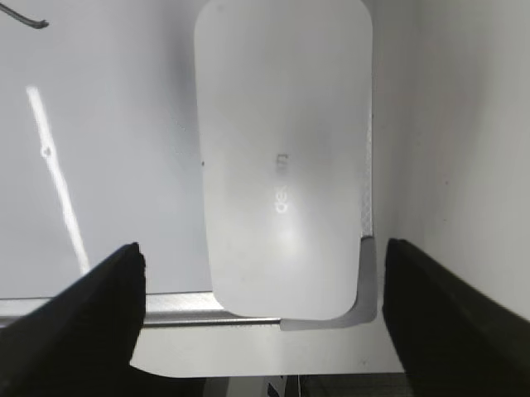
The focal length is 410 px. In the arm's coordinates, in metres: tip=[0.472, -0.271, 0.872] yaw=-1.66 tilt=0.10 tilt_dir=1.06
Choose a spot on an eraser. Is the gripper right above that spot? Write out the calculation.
Eraser: pixel (286, 157)
Spot straight below the gripper: (270, 206)
Offset right in the image ~ 0.005 m
Offset up in the image ~ 0.020 m
Image right, in the arm's axes = (cos(yaw), sin(yaw)) = (cos(-1.66), sin(-1.66)) = (-0.089, -0.996)
Image up, in the arm's axes = (-sin(yaw), cos(yaw)) = (0.996, -0.089)
Move = offset right * image right + offset up * image up = 0.005 * (-0.089, -0.996) + 0.020 * (0.996, -0.089) = (0.019, -0.007) m
Goal = tip + move = (0.472, -0.271) + (0.019, -0.007) = (0.491, -0.278) m
Length of the move = sqrt(0.019**2 + (-0.007)**2) = 0.02025 m
Lined up (within 0.02 m)? 0.02025 >= 0.02, so no
